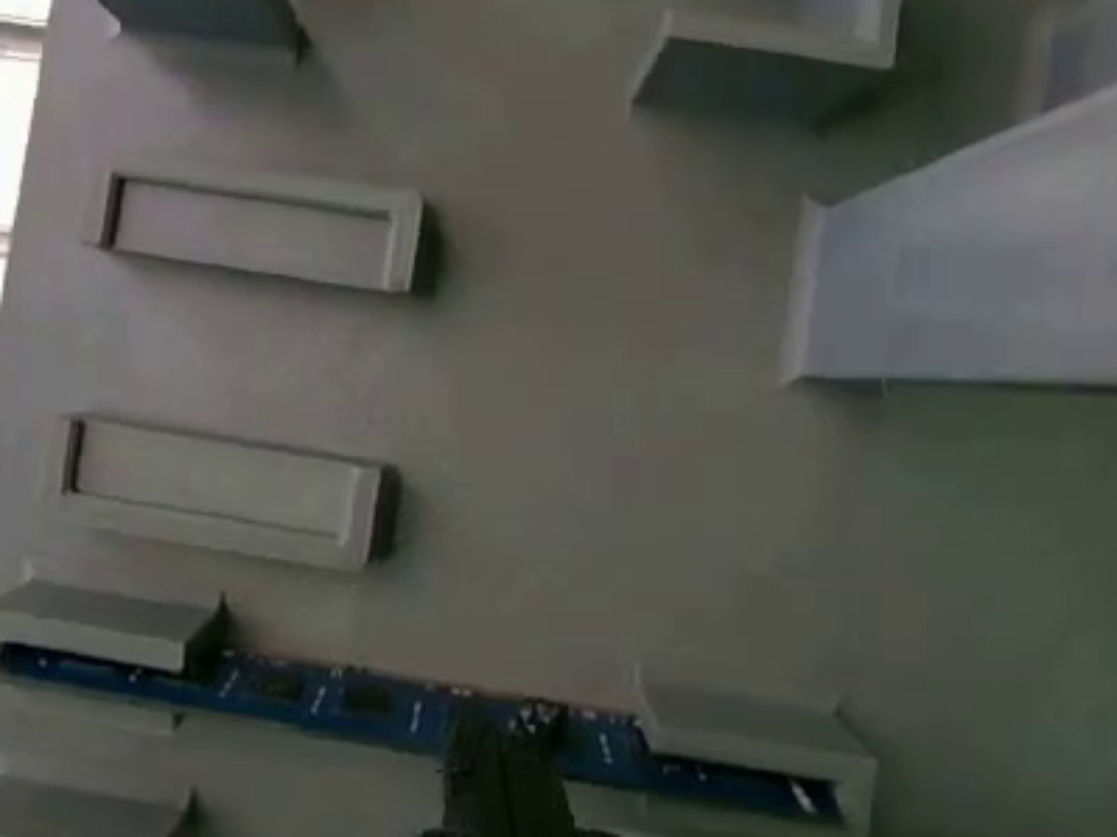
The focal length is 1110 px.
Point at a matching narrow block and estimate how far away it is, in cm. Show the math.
Location: (295, 505)
Endpoints: (61, 468), (384, 521)
Size in the image = sqrt((384 - 61)**2 + (521 - 468)**2) = 327 px
Real size ~ 5.6 cm
Distance from the camera = focal length * real size / size in the image = 1110 * 5.6 / 327 = 19.0 cm
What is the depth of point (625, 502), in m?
0.20
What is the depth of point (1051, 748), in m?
0.19
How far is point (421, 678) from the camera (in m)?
0.20
